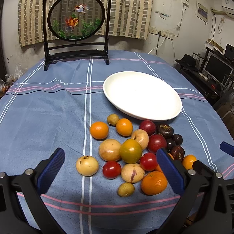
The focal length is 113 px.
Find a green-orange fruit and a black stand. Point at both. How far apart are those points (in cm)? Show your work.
Green-orange fruit: pixel (130, 150), depth ≈ 17.1 cm
Black stand: pixel (76, 36), depth ≈ 46.7 cm
Difference across the image ≈ 52.0 cm
Depth difference = 46.7 - 17.1 = 29.6 cm
Total distance = √(difference across the image² + depth difference²) = √(52.0² + 29.6²) = 59.8 cm
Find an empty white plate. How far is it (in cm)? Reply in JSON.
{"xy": [143, 95], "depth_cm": 35.4}
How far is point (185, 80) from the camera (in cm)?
49.3
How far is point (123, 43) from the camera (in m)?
1.060
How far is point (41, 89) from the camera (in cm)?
34.1
